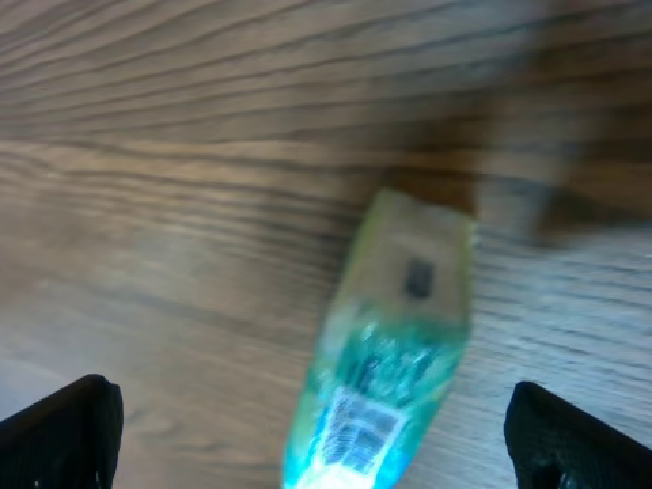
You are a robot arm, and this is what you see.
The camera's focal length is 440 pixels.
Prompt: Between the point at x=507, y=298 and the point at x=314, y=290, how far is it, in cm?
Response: It's about 6.2 centimetres.

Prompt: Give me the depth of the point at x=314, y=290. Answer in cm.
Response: Maybe 15.5 centimetres.

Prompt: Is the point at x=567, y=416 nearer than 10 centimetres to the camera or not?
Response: yep

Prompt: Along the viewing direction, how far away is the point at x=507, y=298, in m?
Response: 0.124 metres, roughly.

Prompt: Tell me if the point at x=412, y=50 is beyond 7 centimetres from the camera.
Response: yep

